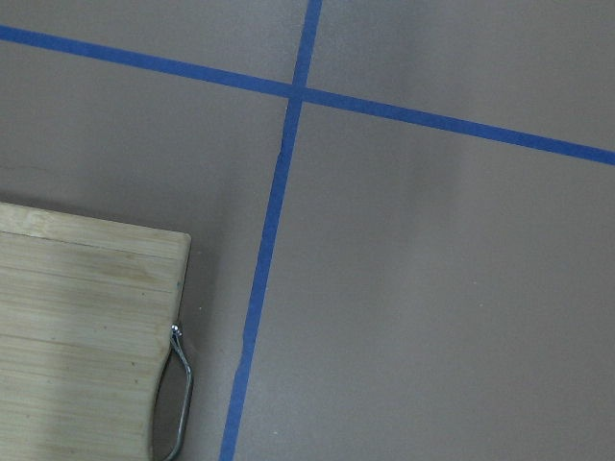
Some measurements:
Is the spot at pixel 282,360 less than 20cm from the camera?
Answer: no
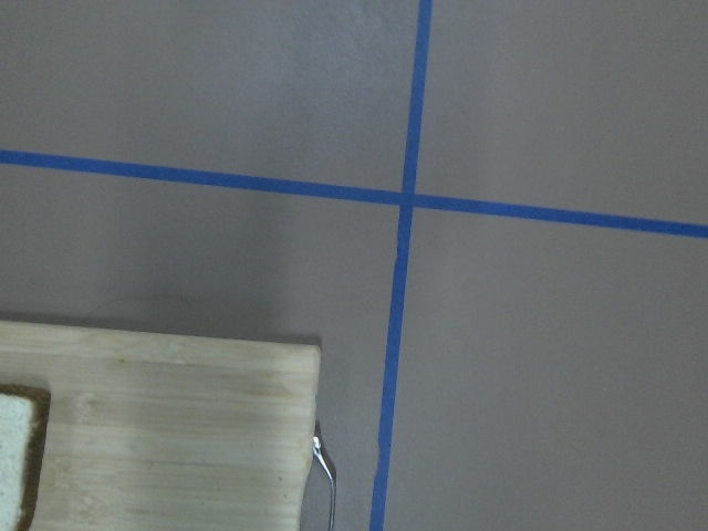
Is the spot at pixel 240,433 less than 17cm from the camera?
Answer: no
